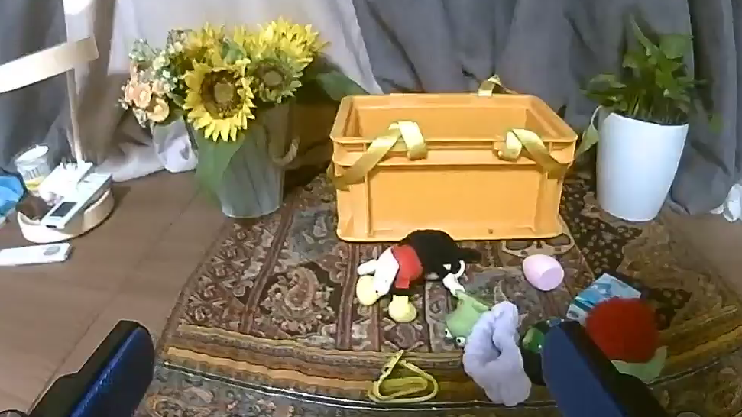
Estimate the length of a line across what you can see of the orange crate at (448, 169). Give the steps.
Real span ≈ 28.6 cm
Opposite edges: (332, 168), (571, 165)
Apparent span = √((571 − 332)² + (168 − 165)²) = 239 px
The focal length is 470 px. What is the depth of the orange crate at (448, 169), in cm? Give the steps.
Depth = focal length × real span / apparent span = 470 × 28.6 / 239 = 56.2 cm
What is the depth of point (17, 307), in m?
0.487
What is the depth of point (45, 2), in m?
0.702
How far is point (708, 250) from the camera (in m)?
0.512
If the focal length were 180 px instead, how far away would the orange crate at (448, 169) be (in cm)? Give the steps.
Depth = focal length × real span / apparent span = 180 × 28.6 / 239 = 21.5 cm
